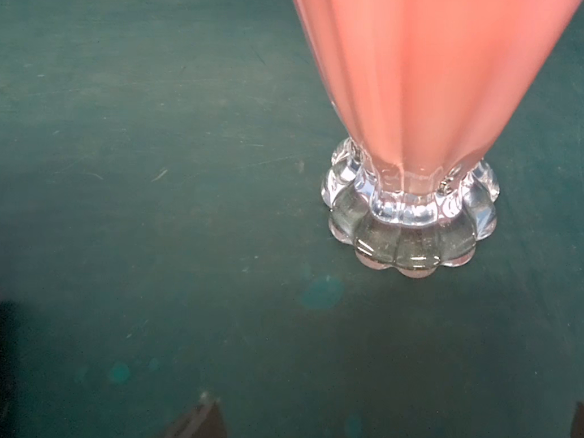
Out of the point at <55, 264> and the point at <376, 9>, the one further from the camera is the point at <55, 264>.
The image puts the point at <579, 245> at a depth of 17.1 cm.
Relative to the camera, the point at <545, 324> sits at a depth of 15.5 cm.
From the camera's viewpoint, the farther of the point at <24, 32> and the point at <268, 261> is the point at <24, 32>.
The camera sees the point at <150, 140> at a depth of 25.4 cm.
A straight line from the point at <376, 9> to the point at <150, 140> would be 19.5 cm long.
